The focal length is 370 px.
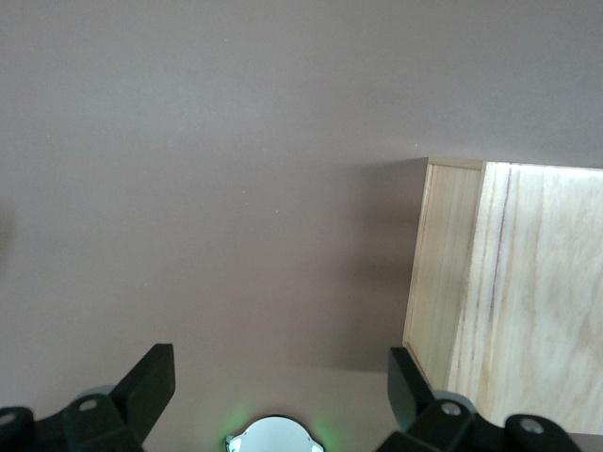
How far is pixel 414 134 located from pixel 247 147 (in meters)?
0.280

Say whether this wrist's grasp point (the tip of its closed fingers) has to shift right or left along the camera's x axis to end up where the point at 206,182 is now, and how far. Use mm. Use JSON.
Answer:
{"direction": "left", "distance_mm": 158}

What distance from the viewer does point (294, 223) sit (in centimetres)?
64.2

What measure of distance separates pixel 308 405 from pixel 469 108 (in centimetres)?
61.7

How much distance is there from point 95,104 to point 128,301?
35.1 centimetres

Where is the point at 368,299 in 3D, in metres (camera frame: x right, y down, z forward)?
(0.118, 0.128, 0.669)

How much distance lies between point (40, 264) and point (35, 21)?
408 mm

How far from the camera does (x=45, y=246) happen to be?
0.654 metres

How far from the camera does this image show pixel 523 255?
1.411 ft

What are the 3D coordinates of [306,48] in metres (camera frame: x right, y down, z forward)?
(0.004, -0.292, 0.583)

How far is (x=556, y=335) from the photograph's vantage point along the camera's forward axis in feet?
1.481

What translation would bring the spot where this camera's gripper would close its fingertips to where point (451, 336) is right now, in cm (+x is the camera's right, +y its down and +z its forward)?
(20.0, 7.5, 30.4)

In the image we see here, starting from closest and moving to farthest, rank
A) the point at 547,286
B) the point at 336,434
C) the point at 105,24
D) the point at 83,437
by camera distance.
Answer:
1. the point at 83,437
2. the point at 547,286
3. the point at 105,24
4. the point at 336,434

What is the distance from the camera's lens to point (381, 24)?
57.5 cm

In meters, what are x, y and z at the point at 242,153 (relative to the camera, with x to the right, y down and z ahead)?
(-0.105, -0.129, 0.618)

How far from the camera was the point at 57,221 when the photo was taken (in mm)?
645

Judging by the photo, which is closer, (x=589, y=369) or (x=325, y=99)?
(x=589, y=369)

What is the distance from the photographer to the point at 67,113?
1.992 ft

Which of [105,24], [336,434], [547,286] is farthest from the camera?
[336,434]

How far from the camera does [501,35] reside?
0.576 metres

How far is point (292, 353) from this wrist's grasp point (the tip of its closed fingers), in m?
0.557

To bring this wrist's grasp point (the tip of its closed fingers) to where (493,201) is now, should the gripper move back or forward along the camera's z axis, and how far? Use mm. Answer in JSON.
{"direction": "forward", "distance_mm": 253}

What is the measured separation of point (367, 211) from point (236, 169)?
0.237m

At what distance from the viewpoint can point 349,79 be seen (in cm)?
59.2

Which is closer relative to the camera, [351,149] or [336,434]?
[351,149]

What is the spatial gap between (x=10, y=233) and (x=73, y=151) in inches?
7.66
